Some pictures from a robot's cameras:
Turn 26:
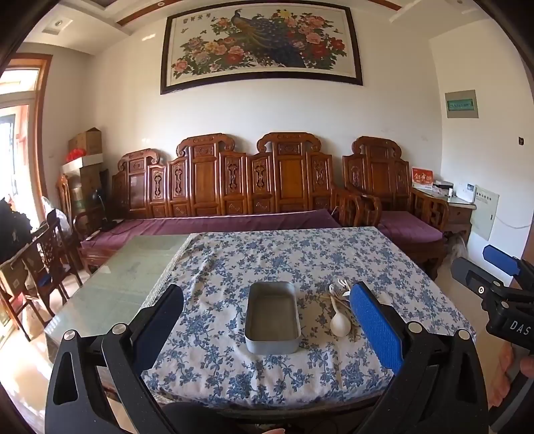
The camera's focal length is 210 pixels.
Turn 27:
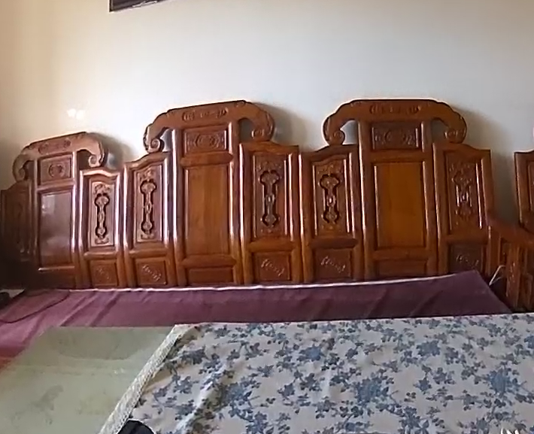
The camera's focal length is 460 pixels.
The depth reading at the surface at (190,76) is 178 centimeters.
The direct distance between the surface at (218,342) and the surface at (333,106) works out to 107 centimeters.
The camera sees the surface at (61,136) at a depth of 188 centimeters.
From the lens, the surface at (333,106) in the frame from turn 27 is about 170 centimeters away.
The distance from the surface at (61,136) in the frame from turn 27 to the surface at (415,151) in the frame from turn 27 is 147 centimeters.
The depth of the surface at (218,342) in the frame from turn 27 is 96 centimeters.
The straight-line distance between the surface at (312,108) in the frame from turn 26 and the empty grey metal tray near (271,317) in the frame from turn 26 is 163 centimeters.
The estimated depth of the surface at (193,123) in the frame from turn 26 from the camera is 154 centimeters.
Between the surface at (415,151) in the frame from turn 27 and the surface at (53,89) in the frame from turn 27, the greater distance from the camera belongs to the surface at (53,89) in the frame from turn 27.
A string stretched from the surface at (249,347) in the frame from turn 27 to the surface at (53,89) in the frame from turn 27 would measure 160 centimeters.
